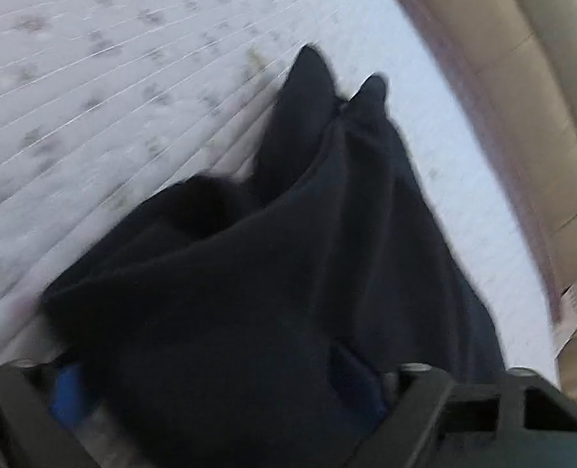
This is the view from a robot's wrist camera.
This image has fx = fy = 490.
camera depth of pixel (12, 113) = 134 mm
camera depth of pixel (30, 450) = 63 mm
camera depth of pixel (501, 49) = 1276 mm
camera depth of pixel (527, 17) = 1244 mm
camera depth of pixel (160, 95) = 204 mm
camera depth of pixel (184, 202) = 171 mm
